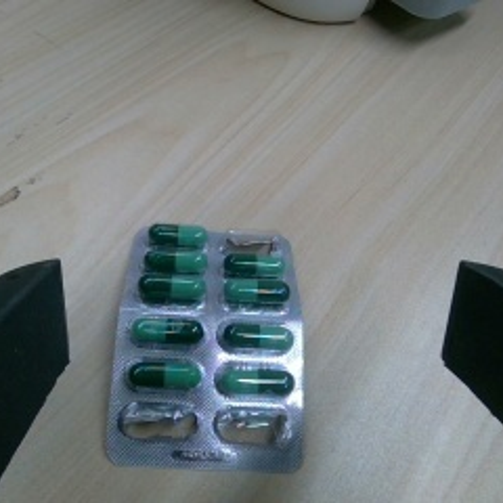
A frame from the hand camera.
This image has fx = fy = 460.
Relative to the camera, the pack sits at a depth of 13.9 centimeters.
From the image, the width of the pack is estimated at 5.7 centimeters.
